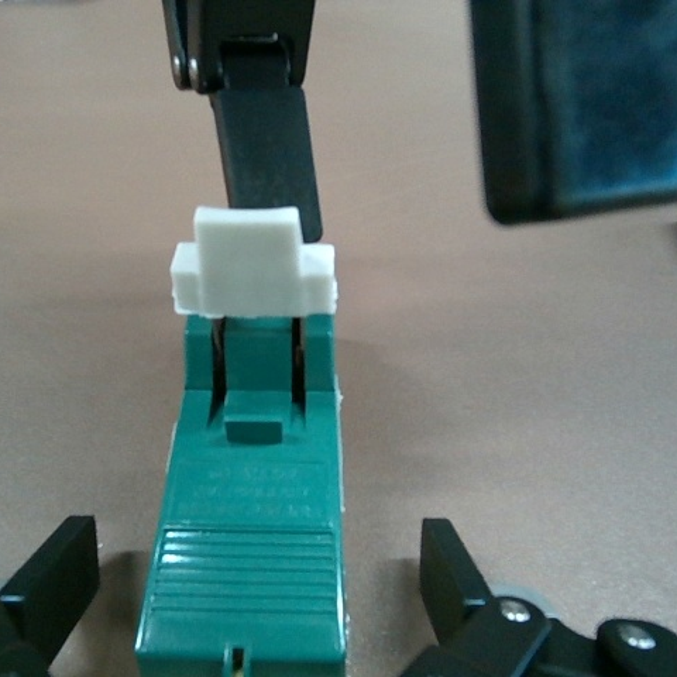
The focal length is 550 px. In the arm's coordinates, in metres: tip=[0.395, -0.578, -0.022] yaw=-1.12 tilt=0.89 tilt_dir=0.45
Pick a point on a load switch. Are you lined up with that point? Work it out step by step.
Load switch: pixel (247, 523)
Going straight down, the gripper lands at: (259, 551)
Offset right in the picture ≈ 0.000 m
Offset up in the picture ≈ -0.014 m (measured in the arm's xy plane; from this camera angle, the point appears above the landing spot)
Picture right, in the arm's axes = (cos(yaw), sin(yaw)) = (cos(-1.12), sin(-1.12)) = (0.436, -0.900)
Picture up, in the arm's axes = (-sin(yaw), cos(yaw)) = (0.900, 0.436)
Move = offset right * picture right + offset up * picture up = 0.000 * (0.436, -0.900) + (-0.014) * (0.900, 0.436) = (-0.013, -0.006) m
Goal = tip + move = (0.395, -0.578) + (-0.013, -0.006) = (0.382, -0.584) m
Length of the move = sqrt((-0.013)^2 + (-0.006)^2) = 0.014 m
Lined up (within 0.02 m)? 0.014 < 0.02, so yes
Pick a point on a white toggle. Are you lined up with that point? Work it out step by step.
White toggle: pixel (251, 270)
Going straight down, the gripper lands at: (259, 551)
Offset right in the picture ≈ 0.001 m
Offset up in the picture ≈ 0.032 m
Picture right, in the arm's axes = (cos(yaw), sin(yaw)) = (cos(-1.12), sin(-1.12)) = (0.436, -0.900)
Picture up, in the arm's axes = (-sin(yaw), cos(yaw)) = (0.900, 0.436)
Move = offset right * picture right + offset up * picture up = 0.001 * (0.436, -0.900) + 0.032 * (0.900, 0.436) = (0.029, 0.013) m
Goal = tip + move = (0.395, -0.578) + (0.029, 0.013) = (0.424, -0.565) m
Length of the move = sqrt(0.029^2 + 0.013^2) = 0.032 m
Lined up (within 0.02 m)? 0.032 >= 0.02, so no
